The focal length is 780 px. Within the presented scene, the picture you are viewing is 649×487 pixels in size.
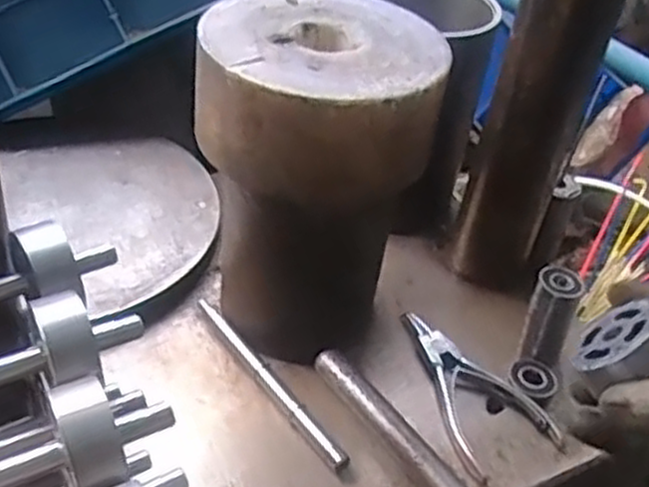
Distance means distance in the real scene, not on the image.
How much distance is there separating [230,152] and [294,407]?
0.17 metres

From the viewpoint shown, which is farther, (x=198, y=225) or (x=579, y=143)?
(x=579, y=143)

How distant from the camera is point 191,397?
0.51 meters

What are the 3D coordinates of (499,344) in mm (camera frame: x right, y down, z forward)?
(131, 75, 586)

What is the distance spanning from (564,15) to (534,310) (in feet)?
0.65

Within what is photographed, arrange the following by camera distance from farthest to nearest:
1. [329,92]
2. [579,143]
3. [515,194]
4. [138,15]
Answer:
1. [579,143]
2. [138,15]
3. [515,194]
4. [329,92]

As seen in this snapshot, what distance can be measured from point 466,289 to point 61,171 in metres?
0.35

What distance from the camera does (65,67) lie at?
66.4cm

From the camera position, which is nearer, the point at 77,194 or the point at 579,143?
the point at 77,194

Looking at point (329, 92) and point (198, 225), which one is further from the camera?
point (198, 225)

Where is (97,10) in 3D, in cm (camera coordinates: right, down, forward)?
(-19.5, -20.0, 66.1)

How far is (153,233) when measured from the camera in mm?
602

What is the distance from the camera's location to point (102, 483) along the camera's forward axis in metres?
0.30

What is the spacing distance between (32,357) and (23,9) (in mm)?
396

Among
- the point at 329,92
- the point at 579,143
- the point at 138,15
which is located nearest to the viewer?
the point at 329,92

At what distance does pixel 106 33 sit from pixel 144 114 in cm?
7.6

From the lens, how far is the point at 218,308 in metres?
0.57

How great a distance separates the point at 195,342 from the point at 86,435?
24.3 centimetres

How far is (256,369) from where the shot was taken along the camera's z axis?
0.52 m

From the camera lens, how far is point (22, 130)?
66.3cm

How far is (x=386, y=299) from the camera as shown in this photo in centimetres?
60.2

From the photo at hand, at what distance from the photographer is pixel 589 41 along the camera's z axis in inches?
19.84

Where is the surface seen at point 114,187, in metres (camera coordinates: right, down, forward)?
(-0.175, -0.047, 0.645)
